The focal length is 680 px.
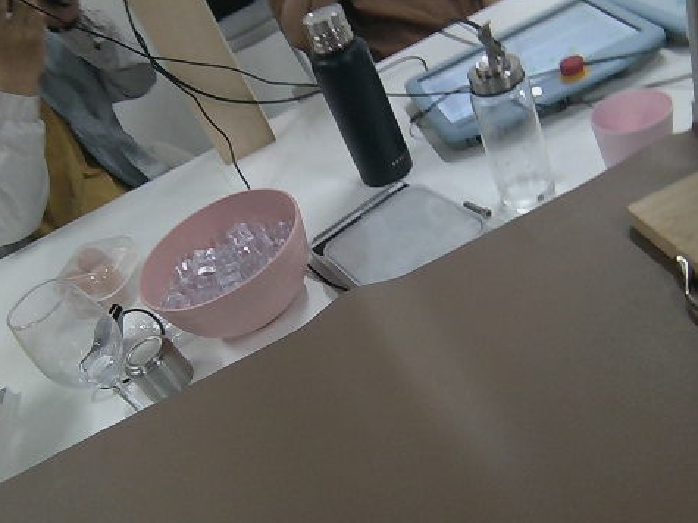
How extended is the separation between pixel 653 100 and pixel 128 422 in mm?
523

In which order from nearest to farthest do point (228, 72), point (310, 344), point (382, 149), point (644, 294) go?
point (644, 294)
point (310, 344)
point (382, 149)
point (228, 72)

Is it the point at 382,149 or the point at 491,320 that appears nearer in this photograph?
the point at 491,320

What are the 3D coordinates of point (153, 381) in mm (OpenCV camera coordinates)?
(-186, 114, 649)

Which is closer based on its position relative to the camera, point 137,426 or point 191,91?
point 137,426

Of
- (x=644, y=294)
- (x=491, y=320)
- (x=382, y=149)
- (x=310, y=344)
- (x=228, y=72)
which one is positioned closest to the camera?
(x=644, y=294)

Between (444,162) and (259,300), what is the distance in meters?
0.293

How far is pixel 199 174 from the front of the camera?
3.404ft

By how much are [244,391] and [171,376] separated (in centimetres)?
16.5

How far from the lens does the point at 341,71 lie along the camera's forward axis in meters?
0.772

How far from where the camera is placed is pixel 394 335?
495 mm

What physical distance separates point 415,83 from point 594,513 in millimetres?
676

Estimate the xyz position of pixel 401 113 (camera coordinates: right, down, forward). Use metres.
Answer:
(0.071, -0.199, 0.926)

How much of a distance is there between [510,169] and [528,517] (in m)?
0.384

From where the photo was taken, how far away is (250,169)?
3.245 ft

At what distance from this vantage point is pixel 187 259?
74.3cm

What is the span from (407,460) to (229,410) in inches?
6.10

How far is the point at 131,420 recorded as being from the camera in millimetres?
545

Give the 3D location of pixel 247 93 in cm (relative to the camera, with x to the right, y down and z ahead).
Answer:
(-14.9, -24.7, 100.9)

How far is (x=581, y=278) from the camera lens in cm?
46.6

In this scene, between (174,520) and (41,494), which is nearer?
(174,520)

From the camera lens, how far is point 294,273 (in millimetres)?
669

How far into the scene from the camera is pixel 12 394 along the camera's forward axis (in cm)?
81.5
